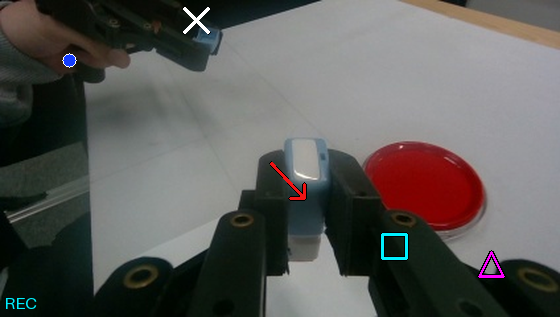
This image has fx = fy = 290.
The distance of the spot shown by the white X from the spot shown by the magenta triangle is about 27.6 cm.
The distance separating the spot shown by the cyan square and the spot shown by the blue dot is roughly 30.7 cm.
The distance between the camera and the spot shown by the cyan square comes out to 6.2 cm.
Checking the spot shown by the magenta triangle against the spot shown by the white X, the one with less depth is the spot shown by the magenta triangle.
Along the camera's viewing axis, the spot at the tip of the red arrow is 9.0 cm out.
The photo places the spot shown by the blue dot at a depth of 25.6 cm.
